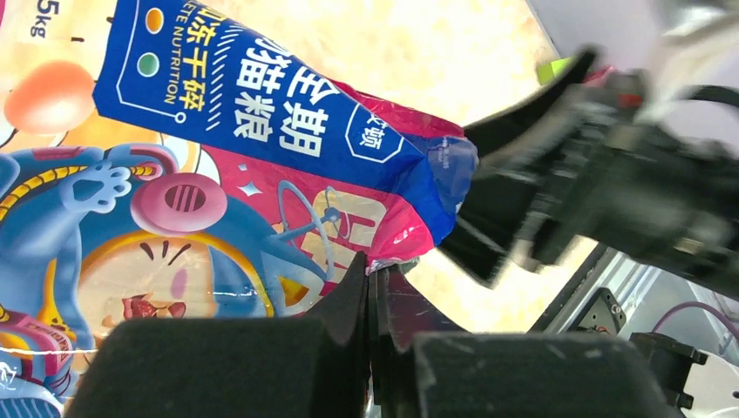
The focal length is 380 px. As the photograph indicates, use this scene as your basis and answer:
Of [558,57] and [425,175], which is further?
[558,57]

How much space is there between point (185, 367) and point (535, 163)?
15.2 cm

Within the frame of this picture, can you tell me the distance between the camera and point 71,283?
0.139 metres

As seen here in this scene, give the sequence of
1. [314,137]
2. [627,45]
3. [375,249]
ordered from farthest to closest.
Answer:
1. [627,45]
2. [314,137]
3. [375,249]

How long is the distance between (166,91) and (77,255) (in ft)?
0.233

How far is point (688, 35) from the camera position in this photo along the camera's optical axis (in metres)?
0.136

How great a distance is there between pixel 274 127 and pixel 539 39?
508 mm

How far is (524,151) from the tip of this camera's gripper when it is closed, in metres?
0.076

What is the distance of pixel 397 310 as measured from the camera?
0.086 metres

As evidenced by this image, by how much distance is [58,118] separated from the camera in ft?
0.479

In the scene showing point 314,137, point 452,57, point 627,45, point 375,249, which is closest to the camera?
point 375,249

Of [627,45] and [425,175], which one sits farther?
[627,45]

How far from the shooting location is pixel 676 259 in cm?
16.9

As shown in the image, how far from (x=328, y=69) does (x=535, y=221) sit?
0.304 metres

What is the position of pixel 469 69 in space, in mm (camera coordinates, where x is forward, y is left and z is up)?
(472, -118, 176)

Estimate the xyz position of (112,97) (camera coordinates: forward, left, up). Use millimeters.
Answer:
(147, 104, 44)

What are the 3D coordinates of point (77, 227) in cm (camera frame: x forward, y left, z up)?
(14.1, 11.3, -0.7)

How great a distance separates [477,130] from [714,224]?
125mm

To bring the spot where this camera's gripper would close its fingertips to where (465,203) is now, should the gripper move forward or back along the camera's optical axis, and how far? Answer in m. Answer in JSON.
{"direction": "forward", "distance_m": 0.035}

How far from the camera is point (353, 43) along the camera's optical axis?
0.411 m

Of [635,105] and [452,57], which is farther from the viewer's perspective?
[452,57]

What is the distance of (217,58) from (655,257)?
209mm

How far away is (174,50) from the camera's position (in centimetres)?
14.3

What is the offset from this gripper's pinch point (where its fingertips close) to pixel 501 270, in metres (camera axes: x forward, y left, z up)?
(0.036, -0.062, -0.011)

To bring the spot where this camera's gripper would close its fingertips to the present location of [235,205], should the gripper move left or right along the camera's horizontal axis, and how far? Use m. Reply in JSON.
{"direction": "left", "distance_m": 0.055}

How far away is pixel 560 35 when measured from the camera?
54.5 centimetres

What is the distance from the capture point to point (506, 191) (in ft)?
0.555
